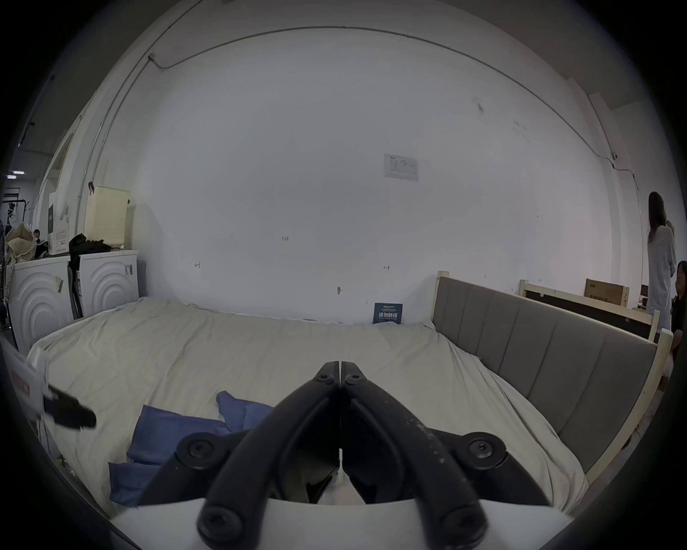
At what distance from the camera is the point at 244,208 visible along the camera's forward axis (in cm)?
113.6

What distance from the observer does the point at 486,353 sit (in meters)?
0.59

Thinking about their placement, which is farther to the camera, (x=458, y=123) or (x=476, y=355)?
(x=458, y=123)

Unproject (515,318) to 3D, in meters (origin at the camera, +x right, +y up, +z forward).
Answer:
(0.546, -0.135, 0.486)

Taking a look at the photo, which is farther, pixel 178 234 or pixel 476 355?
pixel 178 234

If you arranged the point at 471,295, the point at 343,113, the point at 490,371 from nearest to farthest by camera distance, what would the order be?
the point at 490,371, the point at 471,295, the point at 343,113

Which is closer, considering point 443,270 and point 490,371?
point 490,371

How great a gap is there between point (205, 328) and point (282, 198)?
842 millimetres

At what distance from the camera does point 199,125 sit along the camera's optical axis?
1.03 metres

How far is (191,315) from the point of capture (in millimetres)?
909

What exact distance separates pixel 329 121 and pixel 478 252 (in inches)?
52.62

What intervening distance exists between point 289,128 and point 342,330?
1.30 metres

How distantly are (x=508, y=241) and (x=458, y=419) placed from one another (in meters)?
1.40

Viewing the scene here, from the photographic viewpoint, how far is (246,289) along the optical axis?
1.19m

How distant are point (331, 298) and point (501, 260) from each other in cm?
126.1

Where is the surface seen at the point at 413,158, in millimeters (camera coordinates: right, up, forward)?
(452, 755, 1123)

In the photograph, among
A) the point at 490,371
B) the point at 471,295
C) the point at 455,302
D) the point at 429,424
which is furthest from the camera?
the point at 455,302

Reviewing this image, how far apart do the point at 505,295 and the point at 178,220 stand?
6.295 feet

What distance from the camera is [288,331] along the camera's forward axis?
0.95m

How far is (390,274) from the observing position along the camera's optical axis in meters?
1.20

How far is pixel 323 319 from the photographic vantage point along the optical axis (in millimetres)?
1217

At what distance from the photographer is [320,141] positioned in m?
1.10

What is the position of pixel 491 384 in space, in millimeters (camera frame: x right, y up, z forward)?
(464, -342, 465)
